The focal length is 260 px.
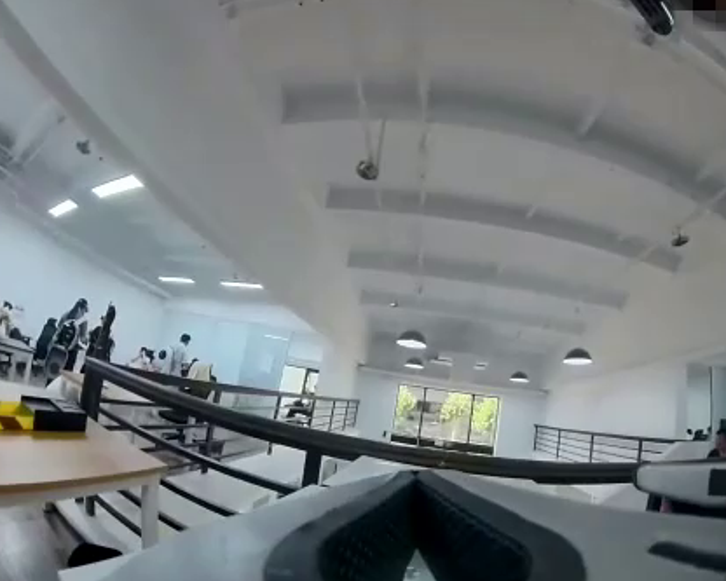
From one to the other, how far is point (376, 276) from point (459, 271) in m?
1.637

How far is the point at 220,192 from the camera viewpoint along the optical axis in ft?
7.094

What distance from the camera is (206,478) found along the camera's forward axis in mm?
1980

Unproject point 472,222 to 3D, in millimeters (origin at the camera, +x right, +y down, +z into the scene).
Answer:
(1439, -965, 3396)

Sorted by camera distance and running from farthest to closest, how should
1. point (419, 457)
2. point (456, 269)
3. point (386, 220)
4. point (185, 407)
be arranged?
1. point (456, 269)
2. point (386, 220)
3. point (185, 407)
4. point (419, 457)

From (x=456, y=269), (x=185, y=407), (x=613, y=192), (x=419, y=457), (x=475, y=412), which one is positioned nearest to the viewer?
(x=419, y=457)

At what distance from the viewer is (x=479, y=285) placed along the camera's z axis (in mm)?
4636

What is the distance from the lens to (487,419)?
17.141 feet

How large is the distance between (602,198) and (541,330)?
367.6cm

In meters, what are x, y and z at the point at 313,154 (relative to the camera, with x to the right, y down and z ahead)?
(-0.620, -1.643, 3.143)

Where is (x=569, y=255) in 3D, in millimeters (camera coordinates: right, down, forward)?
(3175, -686, 3415)

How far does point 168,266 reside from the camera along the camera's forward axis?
5100mm

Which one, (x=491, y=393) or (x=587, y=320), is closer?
(x=587, y=320)

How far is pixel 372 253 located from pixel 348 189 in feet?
5.022

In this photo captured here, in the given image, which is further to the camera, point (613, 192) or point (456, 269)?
point (456, 269)

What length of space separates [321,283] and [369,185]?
5.566ft

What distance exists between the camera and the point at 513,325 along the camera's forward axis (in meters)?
5.332

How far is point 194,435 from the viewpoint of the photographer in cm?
220.3

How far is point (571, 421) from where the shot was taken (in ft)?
14.170

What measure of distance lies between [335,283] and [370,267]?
70.2cm

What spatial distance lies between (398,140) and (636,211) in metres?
3.058

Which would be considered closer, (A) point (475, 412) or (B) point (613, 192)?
(B) point (613, 192)

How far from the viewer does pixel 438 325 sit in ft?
19.510
